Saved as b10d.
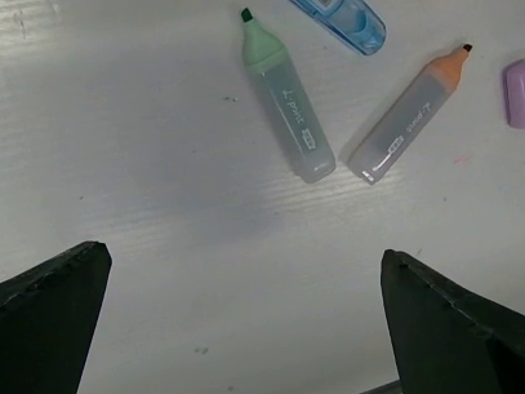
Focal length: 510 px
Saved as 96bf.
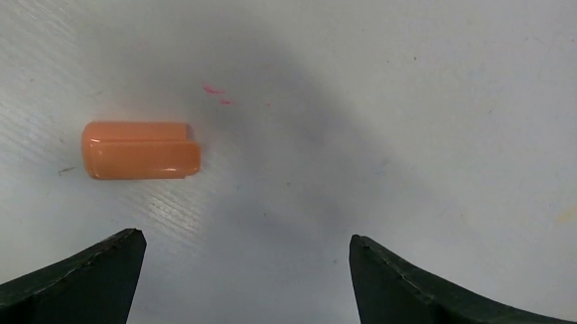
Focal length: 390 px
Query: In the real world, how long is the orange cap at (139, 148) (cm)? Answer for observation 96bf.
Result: I'd guess 4.6 centimetres.
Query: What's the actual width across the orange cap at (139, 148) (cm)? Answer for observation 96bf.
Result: Around 2.4 centimetres across.
